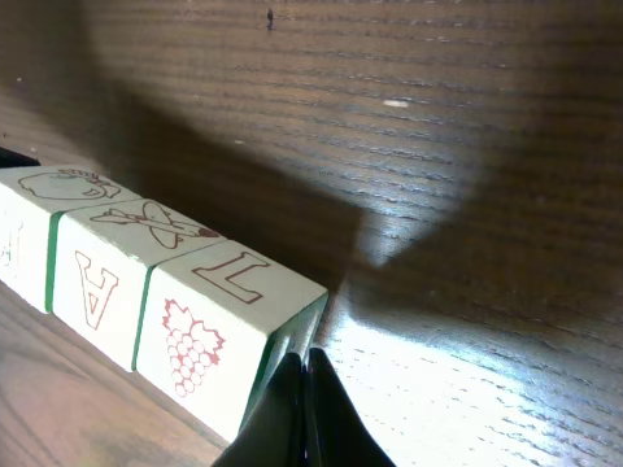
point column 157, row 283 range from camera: 3.4 inches
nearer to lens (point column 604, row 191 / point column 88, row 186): point column 604, row 191
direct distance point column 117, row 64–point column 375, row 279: 4.1 inches
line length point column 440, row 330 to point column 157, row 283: 2.6 inches
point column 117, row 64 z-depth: 5.1 inches
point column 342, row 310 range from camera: 4.4 inches
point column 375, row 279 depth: 4.2 inches
